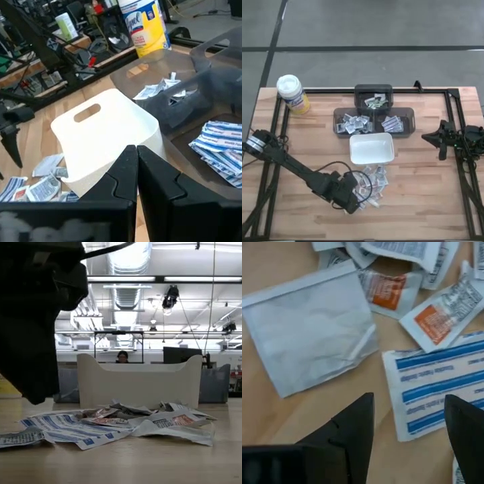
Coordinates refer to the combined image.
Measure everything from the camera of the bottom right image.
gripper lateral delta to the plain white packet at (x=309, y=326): left by 2.3 in
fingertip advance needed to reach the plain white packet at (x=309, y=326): 1.1 in
